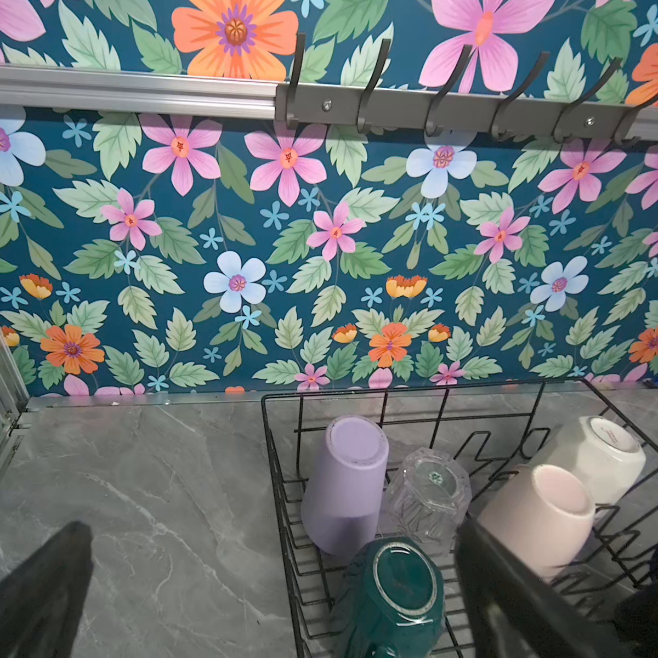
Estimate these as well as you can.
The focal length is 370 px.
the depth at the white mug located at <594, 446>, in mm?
385 mm
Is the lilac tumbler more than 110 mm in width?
nope
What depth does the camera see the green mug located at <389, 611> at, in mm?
261 mm
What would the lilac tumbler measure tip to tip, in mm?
146 mm
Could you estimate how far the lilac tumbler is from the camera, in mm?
343 mm
